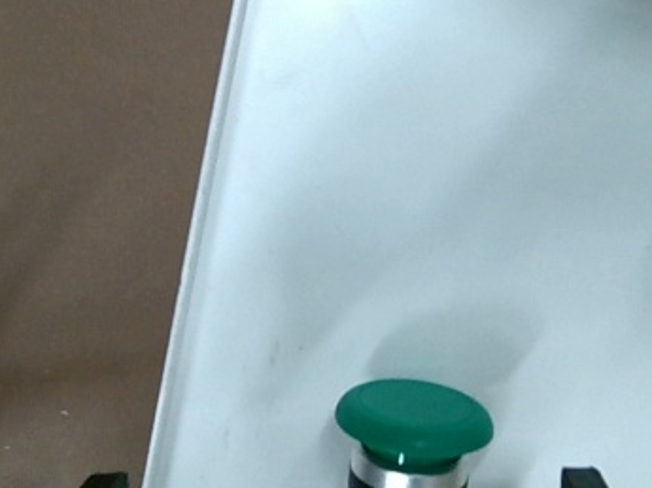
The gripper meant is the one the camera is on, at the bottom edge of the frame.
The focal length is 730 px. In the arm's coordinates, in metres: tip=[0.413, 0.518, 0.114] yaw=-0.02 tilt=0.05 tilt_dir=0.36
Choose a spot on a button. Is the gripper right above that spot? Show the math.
Button: at (414, 422)
Going straight down, the gripper lands at: (346, 461)
Offset right in the picture ≈ 0.017 m
Offset up in the picture ≈ 0.010 m
Picture right, in the arm's axes = (cos(yaw), sin(yaw)) = (cos(-0.02), sin(-0.02)) = (1.000, -0.020)
Picture up, in the arm's axes = (-sin(yaw), cos(yaw)) = (0.020, 1.000)
Move = offset right · picture right + offset up · picture up = 0.017 · (1.000, -0.020) + 0.010 · (0.020, 1.000) = (0.017, 0.010) m
New position = tip + move = (0.413, 0.518) + (0.017, 0.010) = (0.430, 0.528) m
Distance to move = √(0.017² + 0.010²) = 0.01972 m
Lined up (within 0.02 m)? 0.01972 < 0.02, so yes
